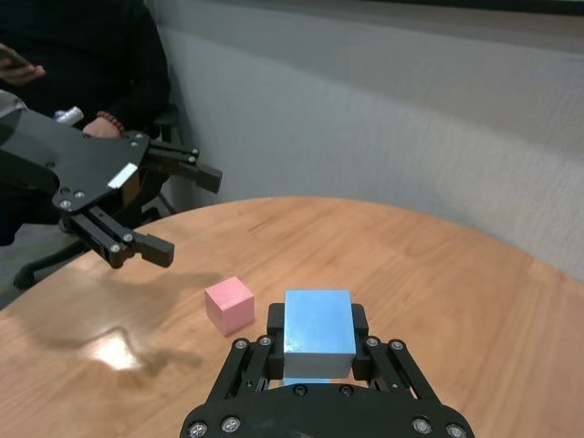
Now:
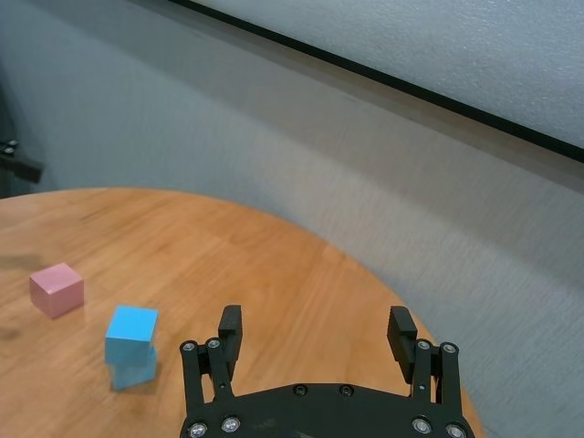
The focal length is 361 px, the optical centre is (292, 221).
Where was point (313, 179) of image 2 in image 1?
[511, 174]
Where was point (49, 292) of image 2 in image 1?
[222, 307]
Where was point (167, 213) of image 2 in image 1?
[332, 222]
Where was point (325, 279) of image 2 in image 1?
[540, 307]
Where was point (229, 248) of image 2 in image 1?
[405, 262]
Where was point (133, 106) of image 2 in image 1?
[293, 116]
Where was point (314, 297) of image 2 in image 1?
[528, 332]
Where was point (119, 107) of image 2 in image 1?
[279, 119]
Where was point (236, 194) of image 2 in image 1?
[405, 199]
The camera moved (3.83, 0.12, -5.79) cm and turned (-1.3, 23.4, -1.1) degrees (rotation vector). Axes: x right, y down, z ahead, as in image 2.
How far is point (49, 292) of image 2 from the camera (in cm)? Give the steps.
Same point in image 1: (222, 307)
Lens distortion: small
With the camera's turn undone = (222, 307) rotated by (1.3, -23.4, 1.1) degrees = (44, 311)
Shift in y = 311 - 292 = 19 px
Pixels from centre = 311 - 221 = 90 px
Depth = (focal length · move down - pixels from centre · move ahead) / shift = (361 · 0.12 - 90 · (-5.79)) / 19 = (43.32 - (-521.1)) / 19 = 564.42 / 19 = 29.7 cm
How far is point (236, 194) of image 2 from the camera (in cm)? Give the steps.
Same point in image 1: (405, 199)
Lens distortion: small
With the camera's turn undone = (405, 199) rotated by (1.3, -23.4, 1.1) degrees = (254, 192)
Shift in x = 254 - 236 = 18 px
Pixels from centre = 254 - 292 = -38 px
Depth = (focal length · move right - pixels from centre · move ahead) / shift = (361 · 3.83 - (-38) · (-5.79)) / 18 = (1382.63 - 220.02) / 18 = 1162.61 / 18 = 64.6 cm
